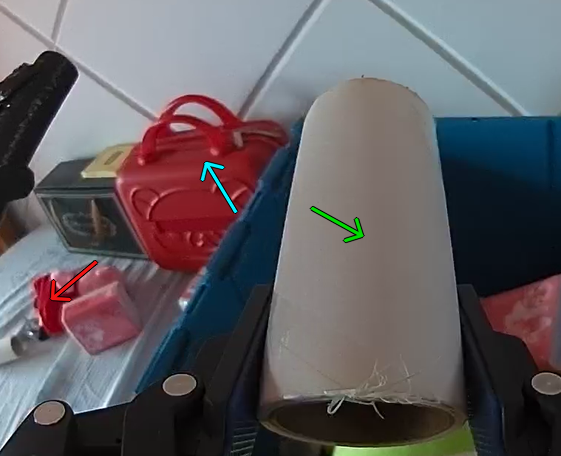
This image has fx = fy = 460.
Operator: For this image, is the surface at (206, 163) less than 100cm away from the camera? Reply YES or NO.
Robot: YES
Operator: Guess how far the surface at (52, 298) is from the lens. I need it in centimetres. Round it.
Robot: 76cm
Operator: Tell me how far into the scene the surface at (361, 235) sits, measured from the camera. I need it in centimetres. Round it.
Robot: 10cm
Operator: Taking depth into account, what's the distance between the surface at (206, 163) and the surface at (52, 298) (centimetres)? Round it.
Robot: 40cm
